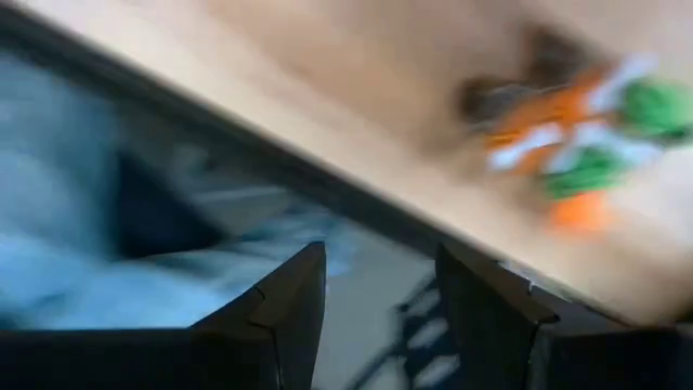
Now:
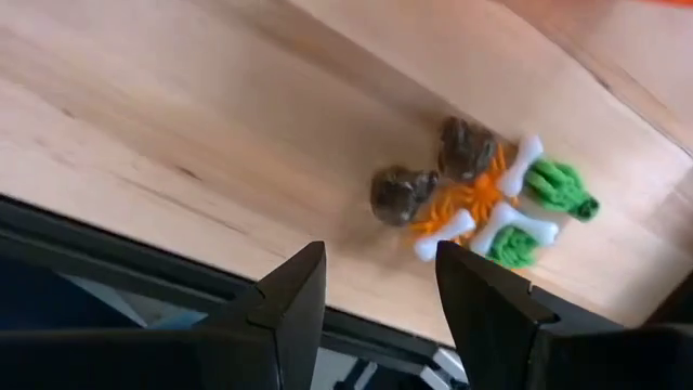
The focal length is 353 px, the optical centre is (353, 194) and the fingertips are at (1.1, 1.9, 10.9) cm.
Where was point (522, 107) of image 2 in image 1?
[633, 22]
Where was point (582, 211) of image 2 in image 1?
[675, 135]
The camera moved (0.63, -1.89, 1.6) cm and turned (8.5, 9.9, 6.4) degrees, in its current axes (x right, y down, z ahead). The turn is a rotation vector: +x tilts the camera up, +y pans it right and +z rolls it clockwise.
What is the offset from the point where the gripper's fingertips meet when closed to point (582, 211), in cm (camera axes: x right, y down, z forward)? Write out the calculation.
Same point in image 1: (675, 135)
Lens distortion: small
Corrected for the turn = (675, 135) rotated by (-8.5, -9.9, -6.4) degrees = (569, 164)
Disparity in y = 164 - 211 = -47 px
Pixels from centre = 164 - 194 = -30 px
Depth = (focal length * move down - pixels from centre * move ahead) / disparity = (353 * (-1.89) - (-30) * 1.6) / (-47) = (-667.17 - (-48)) / (-47) = -619.17 / (-47) = 13.2 cm
Right of the camera = (x - centre x) * depth / focal length = (582 - 353) * 13.2 / 353 = 8.6 cm
Down from the camera = (y - centre y) * depth / focal length = (211 - 194) * 13.2 / 353 = 0.6 cm
From the fingertips = (right, down, depth) - fingertips = (8.6, 0.6, 13.2) - (1.1, 1.9, 10.9) = (7.5, -1.3, 2.3) cm
If I closed now, would that point be between the fingertips? no
